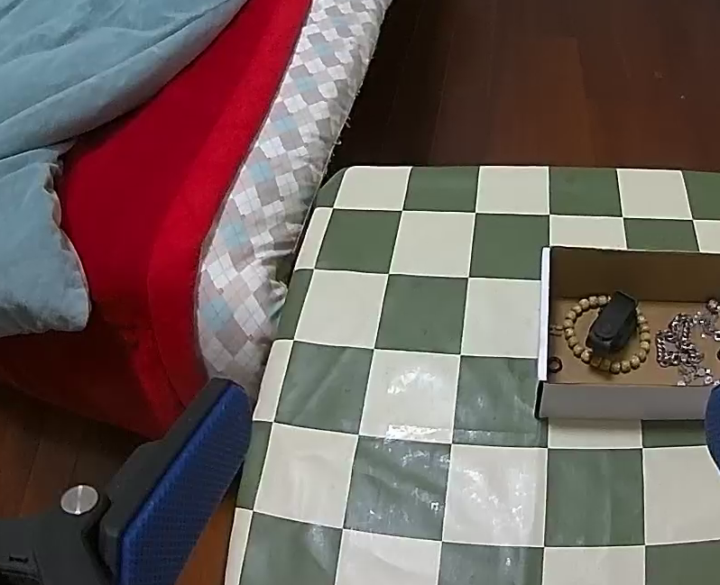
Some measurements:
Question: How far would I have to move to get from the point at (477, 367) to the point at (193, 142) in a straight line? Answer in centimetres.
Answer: roughly 42.3 cm

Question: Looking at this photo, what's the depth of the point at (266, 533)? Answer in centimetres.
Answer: It's roughly 41.8 cm from the lens.

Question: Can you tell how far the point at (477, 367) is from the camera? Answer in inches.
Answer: Somewhere near 18.1 in.

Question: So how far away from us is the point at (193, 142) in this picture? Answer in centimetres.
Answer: Estimated at 63.3 cm.

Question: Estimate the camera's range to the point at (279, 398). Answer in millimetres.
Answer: 483 mm from the camera.

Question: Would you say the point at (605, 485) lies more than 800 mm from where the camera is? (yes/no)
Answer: no

